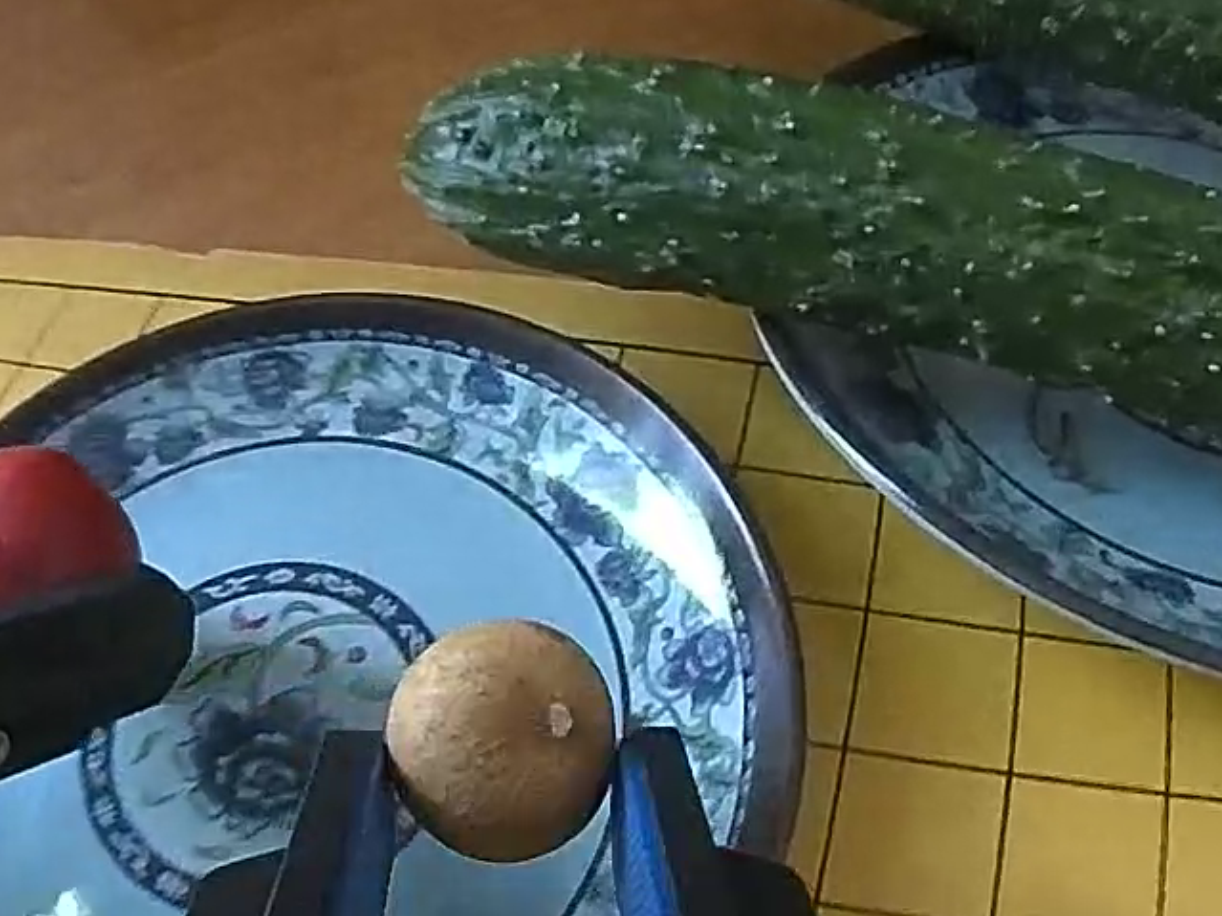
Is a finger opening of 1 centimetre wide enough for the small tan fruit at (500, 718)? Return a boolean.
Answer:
False
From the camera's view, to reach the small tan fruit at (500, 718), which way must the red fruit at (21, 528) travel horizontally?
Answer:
Right.
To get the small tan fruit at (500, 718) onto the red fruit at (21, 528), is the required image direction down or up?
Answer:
Up.
